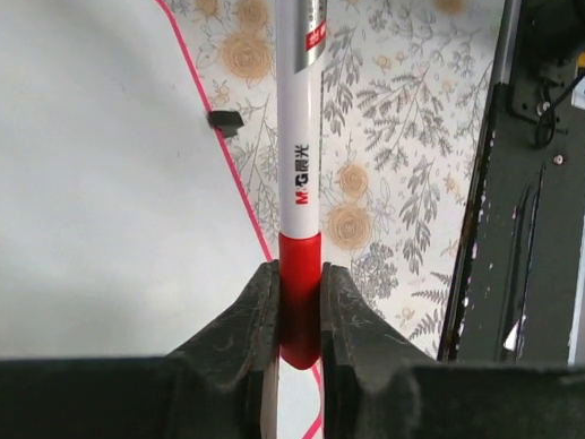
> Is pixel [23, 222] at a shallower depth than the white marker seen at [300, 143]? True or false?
false
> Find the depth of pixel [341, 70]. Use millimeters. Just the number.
442
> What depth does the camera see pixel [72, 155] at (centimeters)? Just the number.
25.3
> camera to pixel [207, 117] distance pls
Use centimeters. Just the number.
37.3
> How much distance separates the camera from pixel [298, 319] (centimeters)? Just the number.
12.8
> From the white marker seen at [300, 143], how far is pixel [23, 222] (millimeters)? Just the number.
161
